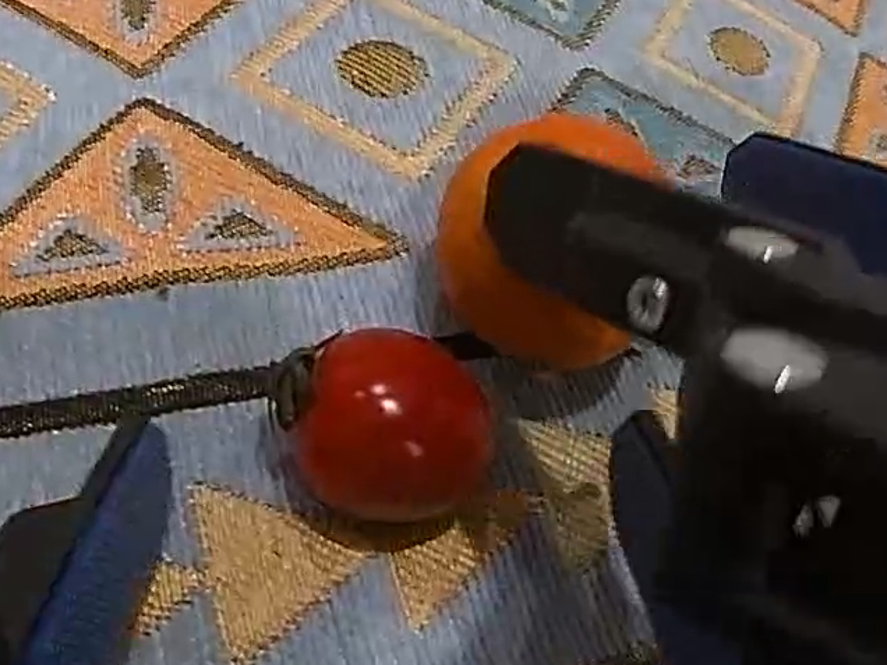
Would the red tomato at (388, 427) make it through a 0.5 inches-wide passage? nope
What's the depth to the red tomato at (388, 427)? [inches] Maybe 4.4 inches.
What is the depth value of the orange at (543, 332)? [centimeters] 13.1 centimeters or so.
